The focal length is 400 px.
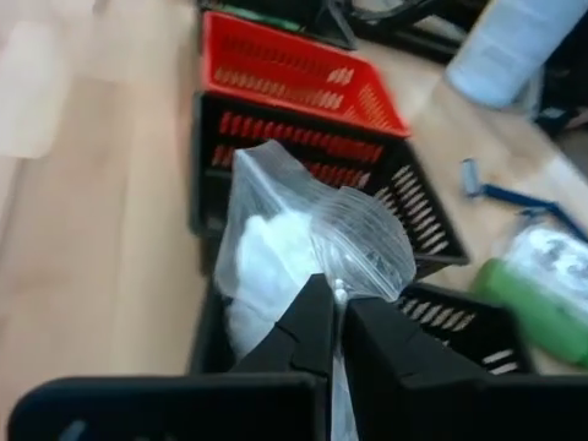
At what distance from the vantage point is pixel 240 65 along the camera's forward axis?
344 millimetres

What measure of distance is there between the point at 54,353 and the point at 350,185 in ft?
0.715

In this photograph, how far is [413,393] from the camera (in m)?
0.053

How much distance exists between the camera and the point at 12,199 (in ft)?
0.680

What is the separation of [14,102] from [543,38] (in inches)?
22.84

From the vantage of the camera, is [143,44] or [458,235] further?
[143,44]

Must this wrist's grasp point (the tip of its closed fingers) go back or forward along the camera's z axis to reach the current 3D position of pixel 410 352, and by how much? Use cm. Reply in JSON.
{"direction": "back", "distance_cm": 4.4}

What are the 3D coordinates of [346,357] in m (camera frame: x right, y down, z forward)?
(0.012, 0.031, 0.090)

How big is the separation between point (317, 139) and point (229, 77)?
4.93 inches

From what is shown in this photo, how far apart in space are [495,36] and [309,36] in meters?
0.271

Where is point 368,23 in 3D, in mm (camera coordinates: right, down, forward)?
(108, -285, 574)

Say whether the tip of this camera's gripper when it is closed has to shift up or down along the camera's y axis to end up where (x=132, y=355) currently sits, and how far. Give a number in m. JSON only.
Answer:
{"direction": "down", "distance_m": 0.040}

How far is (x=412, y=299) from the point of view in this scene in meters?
0.195

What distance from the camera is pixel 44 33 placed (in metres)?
0.309

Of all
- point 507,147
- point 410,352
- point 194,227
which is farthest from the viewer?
point 507,147

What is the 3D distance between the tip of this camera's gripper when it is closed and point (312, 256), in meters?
0.014

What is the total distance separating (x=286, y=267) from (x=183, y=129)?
201 millimetres

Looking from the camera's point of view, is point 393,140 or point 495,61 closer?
point 393,140

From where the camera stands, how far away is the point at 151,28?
368 millimetres

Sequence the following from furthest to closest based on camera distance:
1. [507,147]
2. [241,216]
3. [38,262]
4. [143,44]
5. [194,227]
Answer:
[507,147]
[143,44]
[38,262]
[194,227]
[241,216]

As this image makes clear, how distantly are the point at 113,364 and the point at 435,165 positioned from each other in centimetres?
32.2

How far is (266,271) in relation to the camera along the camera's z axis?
0.130 m

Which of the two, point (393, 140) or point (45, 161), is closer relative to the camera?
point (45, 161)

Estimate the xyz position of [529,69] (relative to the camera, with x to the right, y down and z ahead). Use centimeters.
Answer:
(32.2, -20.6, 53.4)

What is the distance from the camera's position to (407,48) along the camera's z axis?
59.3 cm

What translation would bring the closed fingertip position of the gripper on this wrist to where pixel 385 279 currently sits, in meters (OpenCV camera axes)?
(0.015, -0.003, 0.005)

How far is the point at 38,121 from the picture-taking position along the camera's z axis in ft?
0.812
